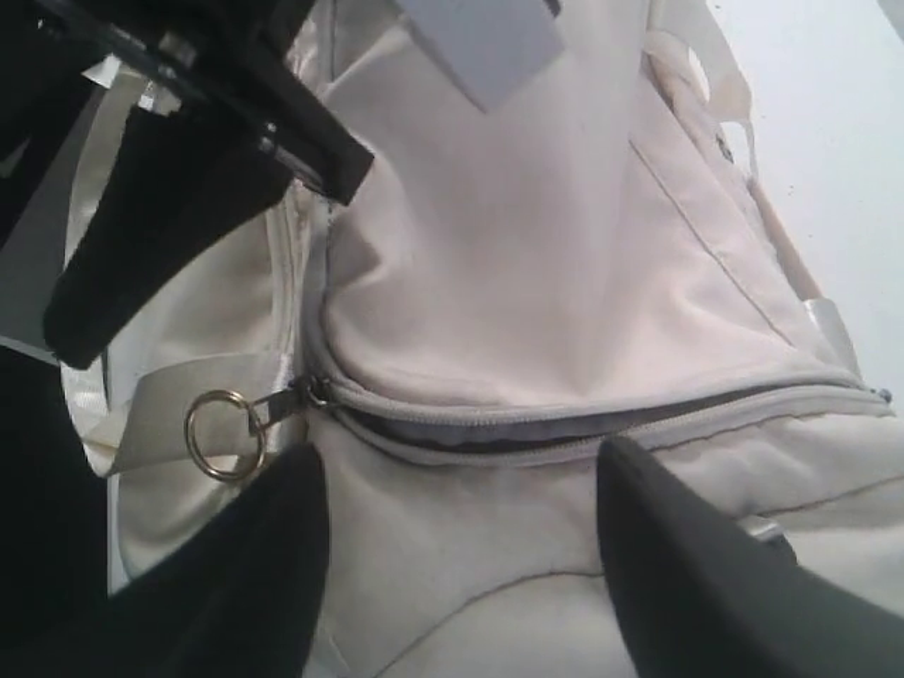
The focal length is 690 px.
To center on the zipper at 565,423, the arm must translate right.
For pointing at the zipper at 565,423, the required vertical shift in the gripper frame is down.
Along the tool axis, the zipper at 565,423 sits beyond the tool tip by 0.134 metres.
